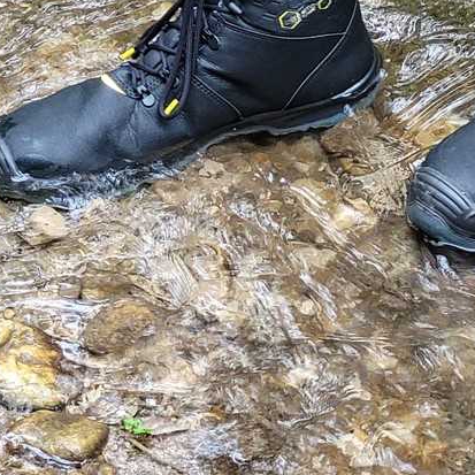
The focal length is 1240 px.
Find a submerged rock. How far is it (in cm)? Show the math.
Pixel: (61, 435)
Endpoints: (10, 428), (106, 441)
Size in pixels = √((106 − 10)² + (441 − 428)²) = 97 px
Physical size ≈ 5.9 cm
Depth = focal length × physical size ÷ size in pixels = 1240 × 5.9 ÷ 97 = 75.4 cm
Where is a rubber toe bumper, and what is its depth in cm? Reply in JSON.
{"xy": [469, 219], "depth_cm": 89.0}
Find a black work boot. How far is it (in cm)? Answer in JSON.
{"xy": [201, 78], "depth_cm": 94.2}
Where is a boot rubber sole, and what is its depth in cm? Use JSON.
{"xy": [177, 158], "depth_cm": 96.0}
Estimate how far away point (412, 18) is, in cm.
113.1
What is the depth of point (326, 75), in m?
0.983
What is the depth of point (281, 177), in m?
0.962
